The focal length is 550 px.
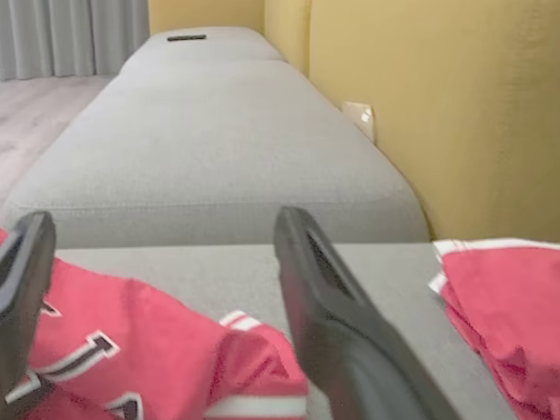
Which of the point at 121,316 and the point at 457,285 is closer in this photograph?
the point at 121,316

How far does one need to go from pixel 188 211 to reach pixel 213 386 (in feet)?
1.422

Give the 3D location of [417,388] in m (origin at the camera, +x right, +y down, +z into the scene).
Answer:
(0.016, 0.022, 0.073)

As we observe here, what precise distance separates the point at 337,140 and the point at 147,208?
32.9 centimetres

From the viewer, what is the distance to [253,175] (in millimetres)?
722

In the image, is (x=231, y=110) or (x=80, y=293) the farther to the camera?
(x=231, y=110)

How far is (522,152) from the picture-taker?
2.085ft

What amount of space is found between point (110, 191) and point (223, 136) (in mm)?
216

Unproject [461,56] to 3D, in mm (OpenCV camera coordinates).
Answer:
(204, -177, 677)

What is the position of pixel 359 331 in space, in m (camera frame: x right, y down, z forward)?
(0.011, 0.017, 0.081)

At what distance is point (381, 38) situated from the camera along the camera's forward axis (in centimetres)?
96.8

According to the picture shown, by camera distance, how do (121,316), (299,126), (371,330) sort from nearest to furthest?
1. (371,330)
2. (121,316)
3. (299,126)

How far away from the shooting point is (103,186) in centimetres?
68.7

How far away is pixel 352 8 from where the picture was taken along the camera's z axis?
1.172 metres

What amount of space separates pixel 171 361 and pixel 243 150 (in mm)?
556

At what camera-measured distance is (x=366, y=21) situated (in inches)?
42.03

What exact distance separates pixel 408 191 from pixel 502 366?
1.440 feet

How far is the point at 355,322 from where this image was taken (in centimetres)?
8.3

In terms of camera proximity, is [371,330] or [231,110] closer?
[371,330]

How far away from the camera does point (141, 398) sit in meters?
0.228

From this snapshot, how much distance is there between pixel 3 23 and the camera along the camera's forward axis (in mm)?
3461

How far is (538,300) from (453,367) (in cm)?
6.1

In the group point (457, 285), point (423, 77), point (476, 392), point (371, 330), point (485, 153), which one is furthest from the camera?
point (423, 77)
